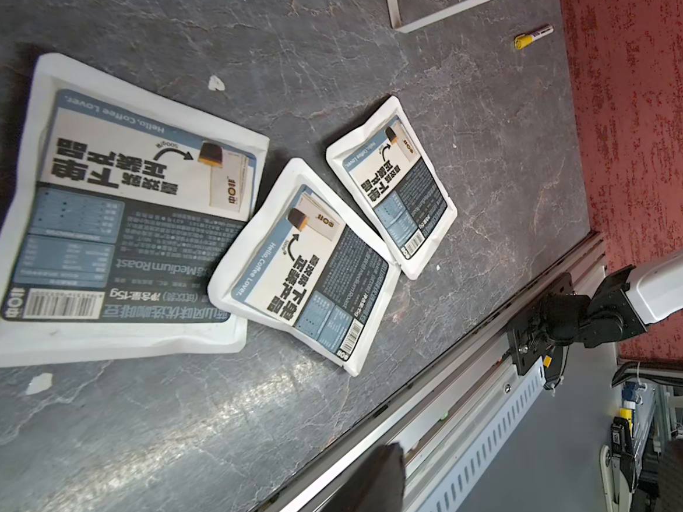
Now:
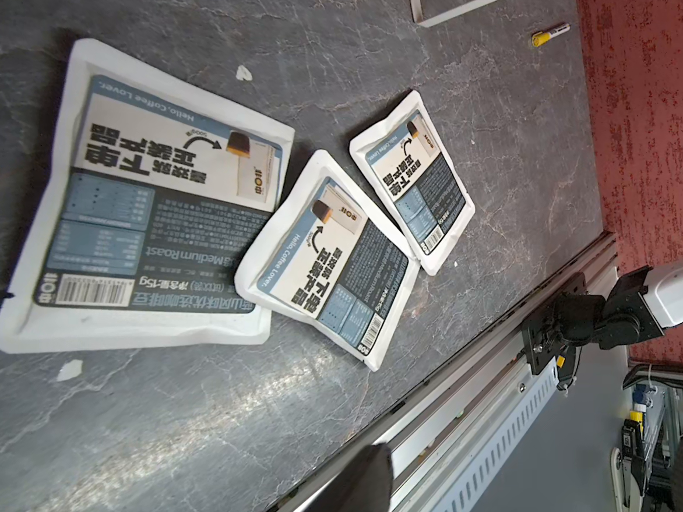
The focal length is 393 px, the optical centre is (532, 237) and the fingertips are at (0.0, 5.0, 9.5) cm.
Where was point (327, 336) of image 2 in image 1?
[305, 342]
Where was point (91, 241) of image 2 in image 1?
[59, 255]
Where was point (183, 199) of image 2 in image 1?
[154, 211]
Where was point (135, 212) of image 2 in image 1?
[104, 225]
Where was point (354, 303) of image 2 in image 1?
[332, 309]
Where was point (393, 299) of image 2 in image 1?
[373, 304]
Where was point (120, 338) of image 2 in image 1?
[91, 350]
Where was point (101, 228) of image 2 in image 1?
[69, 242]
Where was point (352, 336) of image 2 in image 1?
[331, 343]
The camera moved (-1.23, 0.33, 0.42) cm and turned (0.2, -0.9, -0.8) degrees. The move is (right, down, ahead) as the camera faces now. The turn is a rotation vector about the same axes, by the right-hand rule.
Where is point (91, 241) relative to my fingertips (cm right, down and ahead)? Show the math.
Match in image 1: (59, 255)
Lens distortion: small
Without the rotation = (59, 255) rotated by (-0.2, 0.9, 0.8) degrees = (74, 250)
Disparity in x = 74 - 91 = -17 px
Pixels from centre = 74 - 532 = -458 px
Depth = (focal length × move right - pixels from centre × move ahead) / disparity = (393 × (-1.23) - (-458) × 0.42) / (-17) = (-483.39 - (-192.36)) / (-17) = -291.03 / (-17) = 17.1 cm
Right of the camera = (x - centre x) × depth / focal length = (91 - 532) × 17.1 / 393 = -19.2 cm
Down from the camera = (y - centre y) × depth / focal length = (241 - 237) × 17.1 / 393 = 0.2 cm
Offset = (right, down, depth) - fingertips = (-19.2, 0.2, 17.1) - (0.0, 5.0, 9.5) = (-19.2, -4.8, 7.6) cm
If I closed now, would that point be between the fingertips? no
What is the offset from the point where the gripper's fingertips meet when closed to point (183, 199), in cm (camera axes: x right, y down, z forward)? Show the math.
Match in image 1: (154, 211)
Lens distortion: small
Without the rotation = (154, 211) rotated by (-0.2, 0.9, 0.8) degrees = (166, 208)
Disparity in x = 166 - 183 = -17 px
Pixels from centre = 166 - 532 = -366 px
Depth = (focal length × move right - pixels from centre × move ahead) / disparity = (393 × (-1.23) - (-366) × 0.42) / (-17) = (-483.39 - (-153.72)) / (-17) = -329.67 / (-17) = 19.4 cm
Right of the camera = (x - centre x) × depth / focal length = (183 - 532) × 19.4 / 393 = -17.2 cm
Down from the camera = (y - centre y) × depth / focal length = (199 - 237) × 19.4 / 393 = -1.9 cm
Offset = (right, down, depth) - fingertips = (-17.2, -1.9, 19.4) - (0.0, 5.0, 9.5) = (-17.2, -6.9, 9.9) cm
If I closed now, would that point be between the fingertips? no
